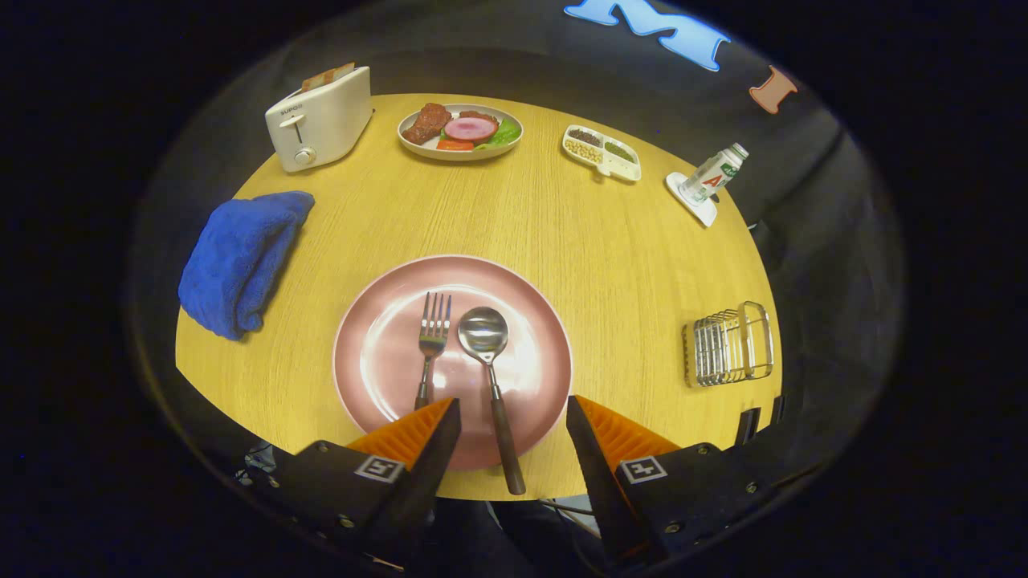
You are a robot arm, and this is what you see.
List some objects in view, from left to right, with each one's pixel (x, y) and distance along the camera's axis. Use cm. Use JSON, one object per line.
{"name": "pink plate", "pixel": [378, 361], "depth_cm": 19.8}
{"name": "oval food plate", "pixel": [428, 149], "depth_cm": 28.0}
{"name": "metal fork", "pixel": [434, 333], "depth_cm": 21.9}
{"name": "metal spoon", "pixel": [483, 332], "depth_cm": 22.2}
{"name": "green lettuce", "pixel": [507, 131], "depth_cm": 35.3}
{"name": "white divided tray", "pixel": [610, 164], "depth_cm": 38.6}
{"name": "white coaster", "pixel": [706, 212], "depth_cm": 43.4}
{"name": "white bottle", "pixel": [713, 174], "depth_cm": 35.2}

